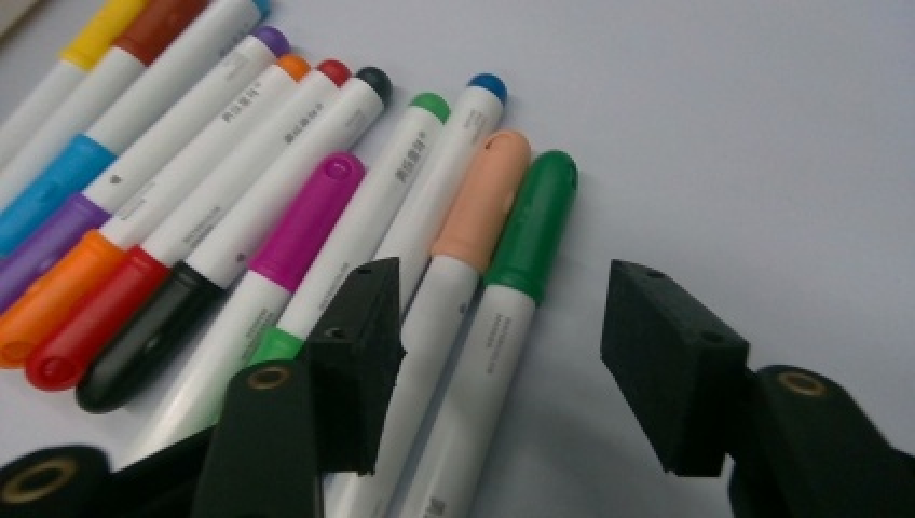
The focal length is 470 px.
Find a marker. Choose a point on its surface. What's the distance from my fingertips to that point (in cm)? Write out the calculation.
Where the fingertips would meet: pixel (494, 286), depth ~ 11.2 cm
Marker: pixel (439, 495), depth ~ 10.9 cm
Forward = object depth - fingertip depth = 10.9 - 11.2 = -0.3 cm
Right of the fingertips ~ -1.3 cm
Down from the fingertips ~ 4.9 cm
Distance = sqrt(forward**2 + right**2 + down**2) = sqrt((-0.3)**2 + (-1.3)**2 + 4.9**2) = 5.1 cm
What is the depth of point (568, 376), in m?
0.130
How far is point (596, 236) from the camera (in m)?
0.145
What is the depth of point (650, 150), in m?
0.154
